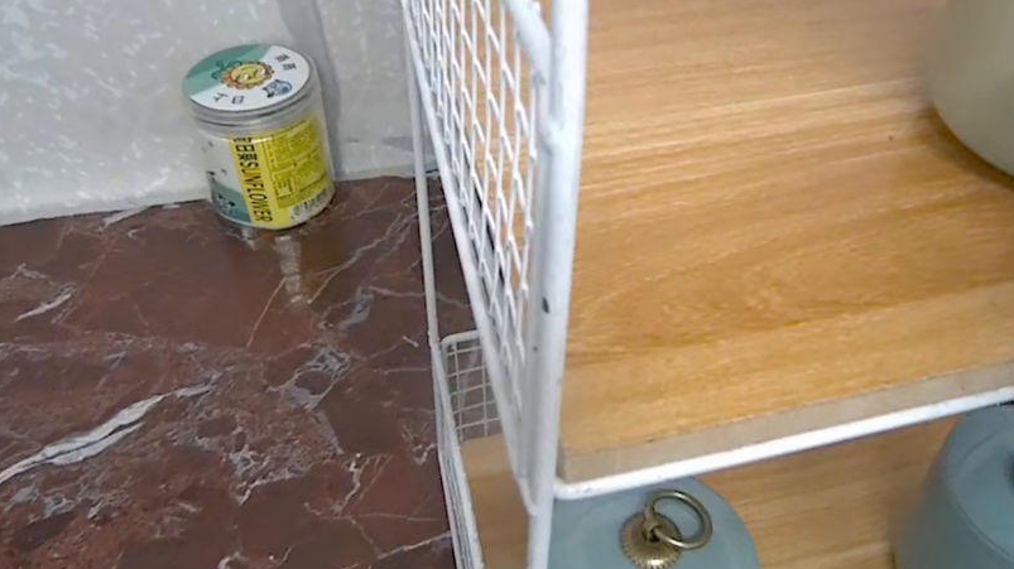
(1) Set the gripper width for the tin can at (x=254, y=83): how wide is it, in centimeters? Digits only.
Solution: 7.4
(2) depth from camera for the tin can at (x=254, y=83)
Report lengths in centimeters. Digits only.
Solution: 52.9
